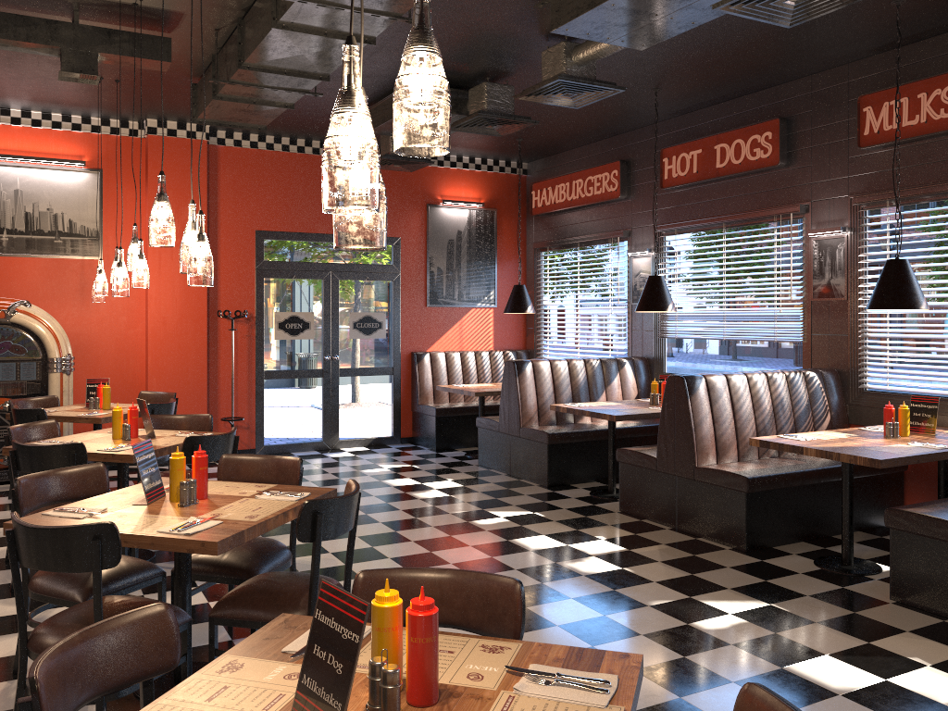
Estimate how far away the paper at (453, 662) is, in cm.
193.0
